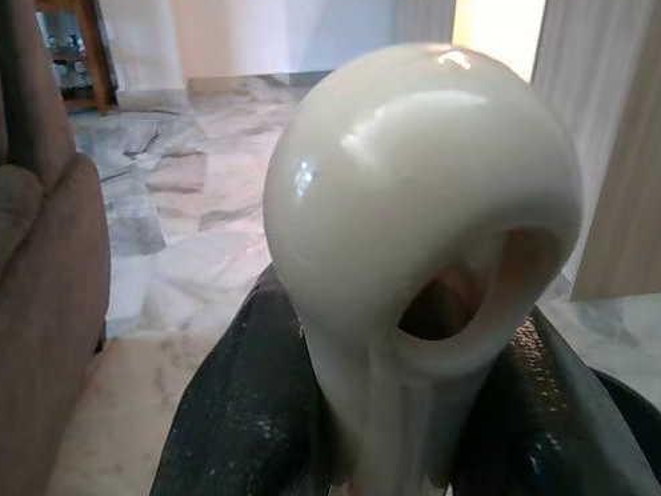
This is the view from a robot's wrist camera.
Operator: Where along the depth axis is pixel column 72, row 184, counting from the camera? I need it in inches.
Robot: Depth: 38.7 inches.
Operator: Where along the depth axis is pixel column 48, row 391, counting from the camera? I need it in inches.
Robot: Depth: 33.2 inches.
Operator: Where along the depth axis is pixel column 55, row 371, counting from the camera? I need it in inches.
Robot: Depth: 34.1 inches.
